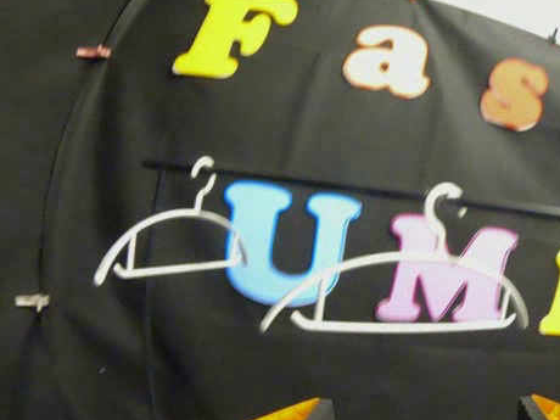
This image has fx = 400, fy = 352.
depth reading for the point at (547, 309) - 84.6 centimetres
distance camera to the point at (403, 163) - 93.3 centimetres
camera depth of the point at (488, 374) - 84.7 centimetres
